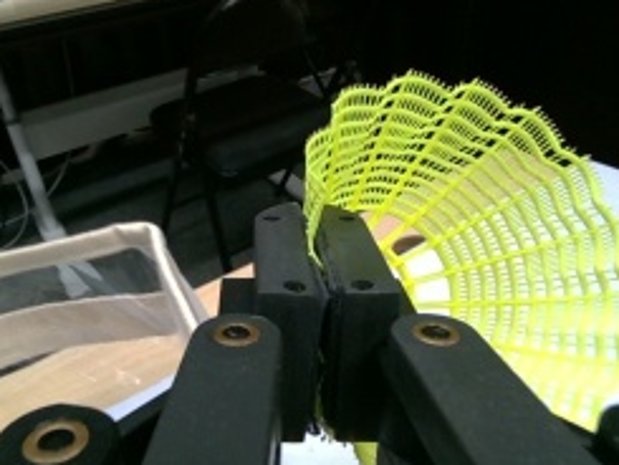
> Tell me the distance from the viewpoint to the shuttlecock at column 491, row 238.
around 0.17 m
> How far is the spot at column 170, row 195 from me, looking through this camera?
around 1.33 m
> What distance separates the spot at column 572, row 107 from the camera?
around 1.31 m
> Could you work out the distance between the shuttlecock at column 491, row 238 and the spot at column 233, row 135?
around 1.09 m
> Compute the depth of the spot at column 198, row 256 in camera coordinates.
around 1.50 m
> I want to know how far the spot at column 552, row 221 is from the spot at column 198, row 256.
around 1.40 m
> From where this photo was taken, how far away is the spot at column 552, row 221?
around 0.16 m
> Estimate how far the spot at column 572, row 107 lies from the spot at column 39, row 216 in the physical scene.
around 1.46 m
